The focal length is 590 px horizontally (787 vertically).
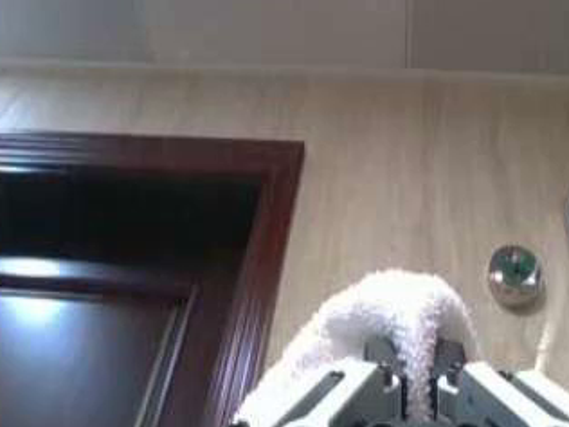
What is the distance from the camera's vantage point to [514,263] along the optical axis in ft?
3.08

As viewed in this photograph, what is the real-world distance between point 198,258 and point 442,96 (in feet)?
1.96

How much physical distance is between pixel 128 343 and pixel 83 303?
135 mm

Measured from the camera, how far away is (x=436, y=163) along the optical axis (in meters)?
1.17

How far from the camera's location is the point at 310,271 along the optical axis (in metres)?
1.03

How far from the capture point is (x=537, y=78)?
1.28 m

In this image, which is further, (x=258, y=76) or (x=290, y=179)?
(x=258, y=76)

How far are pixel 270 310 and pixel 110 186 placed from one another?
45.8cm

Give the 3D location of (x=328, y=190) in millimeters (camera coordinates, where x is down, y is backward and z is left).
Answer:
(-36, -1155, -89)

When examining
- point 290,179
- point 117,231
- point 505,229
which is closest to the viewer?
point 505,229

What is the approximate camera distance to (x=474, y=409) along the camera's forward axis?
0.514 ft

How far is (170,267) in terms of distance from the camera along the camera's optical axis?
124.3cm

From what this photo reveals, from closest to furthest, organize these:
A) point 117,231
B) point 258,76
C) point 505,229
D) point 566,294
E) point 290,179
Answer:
point 566,294
point 505,229
point 290,179
point 117,231
point 258,76

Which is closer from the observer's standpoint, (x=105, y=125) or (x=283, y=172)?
(x=283, y=172)

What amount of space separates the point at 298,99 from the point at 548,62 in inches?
22.89

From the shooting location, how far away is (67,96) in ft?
4.80

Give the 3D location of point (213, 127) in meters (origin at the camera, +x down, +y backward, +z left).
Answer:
(-0.145, -1.328, 0.152)

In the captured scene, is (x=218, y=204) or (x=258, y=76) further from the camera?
(x=258, y=76)

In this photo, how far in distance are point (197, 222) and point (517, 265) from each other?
25.77 inches

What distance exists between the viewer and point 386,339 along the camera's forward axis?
0.680 ft

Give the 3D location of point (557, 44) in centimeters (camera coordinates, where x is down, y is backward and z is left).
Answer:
(-28.5, -122.3, -61.2)

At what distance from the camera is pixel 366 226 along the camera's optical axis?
108.1cm

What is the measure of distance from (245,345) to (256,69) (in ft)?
2.10
